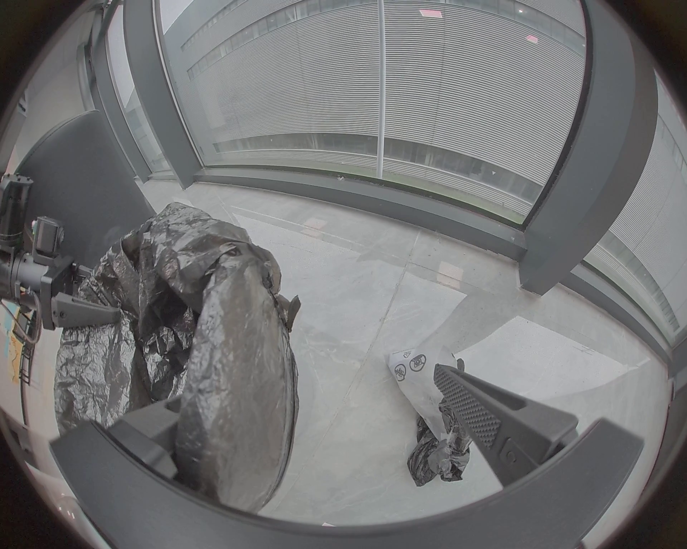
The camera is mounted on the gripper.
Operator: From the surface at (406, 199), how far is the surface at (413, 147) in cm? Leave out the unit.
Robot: 12.8
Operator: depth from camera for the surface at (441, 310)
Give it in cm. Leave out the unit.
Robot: 30.6
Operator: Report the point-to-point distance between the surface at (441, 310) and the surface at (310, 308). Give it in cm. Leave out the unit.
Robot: 23.4
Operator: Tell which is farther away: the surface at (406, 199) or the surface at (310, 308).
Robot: surface at (406, 199)
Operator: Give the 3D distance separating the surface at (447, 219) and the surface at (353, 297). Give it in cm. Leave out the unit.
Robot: 28.1
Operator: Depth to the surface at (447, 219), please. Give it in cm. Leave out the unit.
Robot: 38.4
